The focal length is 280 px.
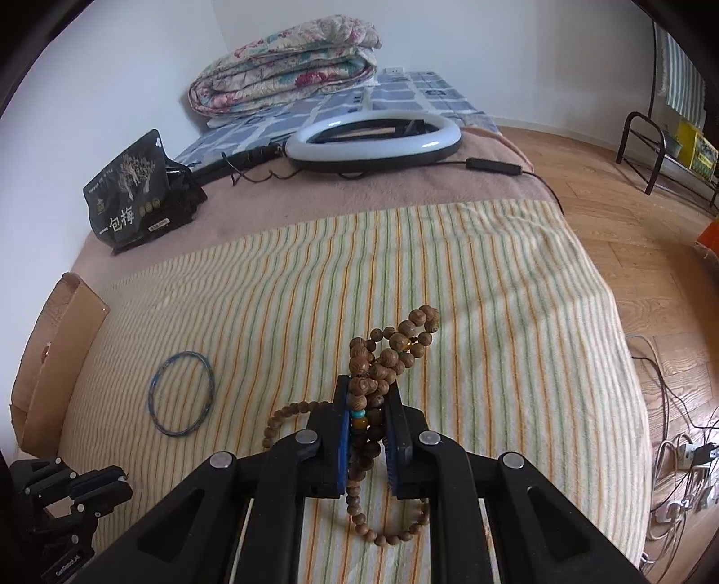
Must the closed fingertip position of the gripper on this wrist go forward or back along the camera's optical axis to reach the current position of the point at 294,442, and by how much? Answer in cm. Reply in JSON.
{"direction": "back", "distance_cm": 5.6}

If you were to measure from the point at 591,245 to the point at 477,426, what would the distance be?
81.3cm

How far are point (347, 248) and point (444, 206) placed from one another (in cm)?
10.0

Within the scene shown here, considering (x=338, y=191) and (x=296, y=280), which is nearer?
(x=296, y=280)

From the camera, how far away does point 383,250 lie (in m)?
0.21

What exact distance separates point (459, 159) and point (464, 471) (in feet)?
1.12

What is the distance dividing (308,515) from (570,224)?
94.6cm

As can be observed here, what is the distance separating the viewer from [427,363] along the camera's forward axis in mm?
156

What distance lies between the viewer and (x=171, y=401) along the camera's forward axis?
0.549 ft

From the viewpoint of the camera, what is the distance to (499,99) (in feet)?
3.31

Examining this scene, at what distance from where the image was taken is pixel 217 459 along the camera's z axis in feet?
0.21

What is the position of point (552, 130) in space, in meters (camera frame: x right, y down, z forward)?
(1.111, -1.059, 1.061)

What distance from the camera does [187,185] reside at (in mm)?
312

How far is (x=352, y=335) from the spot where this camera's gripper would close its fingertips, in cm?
5.0

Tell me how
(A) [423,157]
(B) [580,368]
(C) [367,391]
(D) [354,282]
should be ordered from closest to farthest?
(C) [367,391] → (B) [580,368] → (D) [354,282] → (A) [423,157]

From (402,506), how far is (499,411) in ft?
0.24

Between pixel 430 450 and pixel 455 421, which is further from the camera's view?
pixel 455 421

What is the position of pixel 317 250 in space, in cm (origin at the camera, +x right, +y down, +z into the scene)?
(-3.7, -5.1, 22.5)

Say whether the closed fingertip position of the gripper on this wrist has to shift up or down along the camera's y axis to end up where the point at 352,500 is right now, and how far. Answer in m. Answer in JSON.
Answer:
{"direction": "down", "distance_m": 0.048}

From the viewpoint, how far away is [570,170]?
32.58 inches

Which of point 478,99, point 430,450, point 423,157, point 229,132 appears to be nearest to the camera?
point 430,450

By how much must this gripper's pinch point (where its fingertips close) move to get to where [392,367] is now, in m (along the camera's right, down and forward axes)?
(0.012, -0.013, -0.015)

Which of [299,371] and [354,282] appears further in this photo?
[354,282]

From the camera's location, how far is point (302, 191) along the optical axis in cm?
30.1

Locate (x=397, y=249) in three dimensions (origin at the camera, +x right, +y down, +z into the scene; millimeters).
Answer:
(27, -49, 210)

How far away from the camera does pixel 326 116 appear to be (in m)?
0.55

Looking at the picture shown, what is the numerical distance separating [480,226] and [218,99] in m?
1.11
